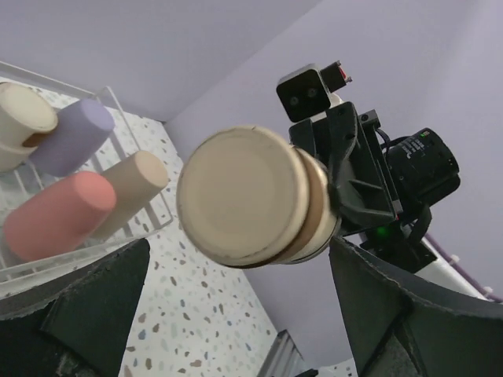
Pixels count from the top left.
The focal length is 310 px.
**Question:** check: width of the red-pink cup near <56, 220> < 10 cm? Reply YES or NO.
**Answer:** YES

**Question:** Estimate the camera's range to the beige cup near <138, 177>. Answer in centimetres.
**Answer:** 39.1 cm

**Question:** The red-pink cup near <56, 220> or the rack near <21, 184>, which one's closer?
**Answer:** the red-pink cup

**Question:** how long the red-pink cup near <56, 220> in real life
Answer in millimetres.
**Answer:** 126 mm

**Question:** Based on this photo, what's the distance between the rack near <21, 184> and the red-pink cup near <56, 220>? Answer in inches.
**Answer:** 6.6 in

